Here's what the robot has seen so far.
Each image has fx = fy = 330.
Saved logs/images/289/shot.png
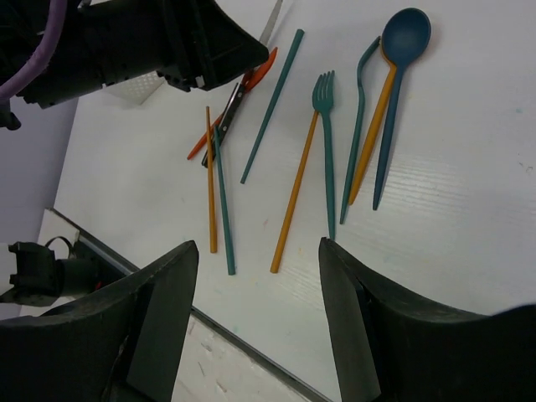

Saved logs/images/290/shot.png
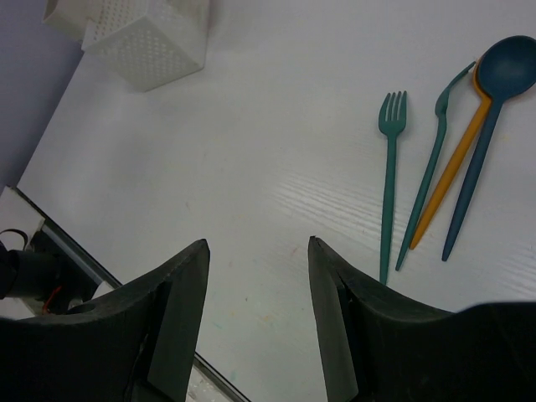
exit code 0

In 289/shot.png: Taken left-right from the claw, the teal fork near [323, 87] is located 0.061 m right.
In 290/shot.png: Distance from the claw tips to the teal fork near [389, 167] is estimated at 0.177 m.
